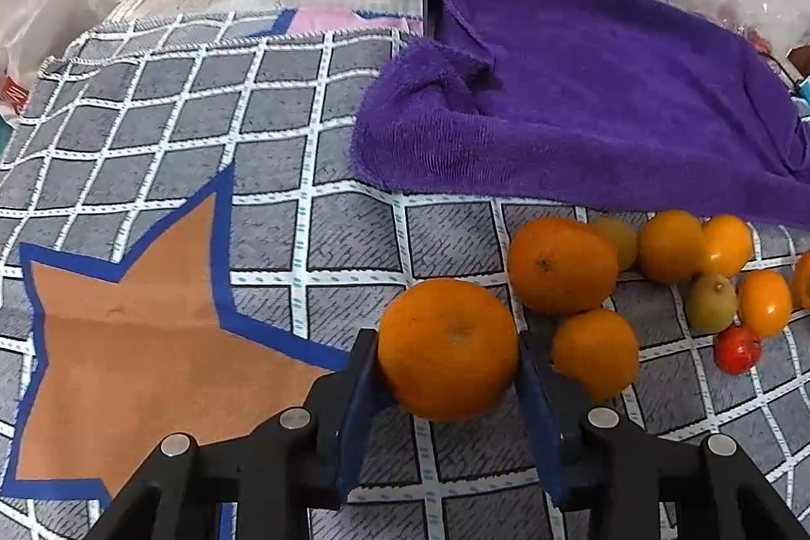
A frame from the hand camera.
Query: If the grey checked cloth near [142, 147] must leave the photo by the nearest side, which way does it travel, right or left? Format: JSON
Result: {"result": "left"}
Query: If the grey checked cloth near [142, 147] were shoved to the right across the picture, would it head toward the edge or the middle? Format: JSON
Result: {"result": "the middle"}
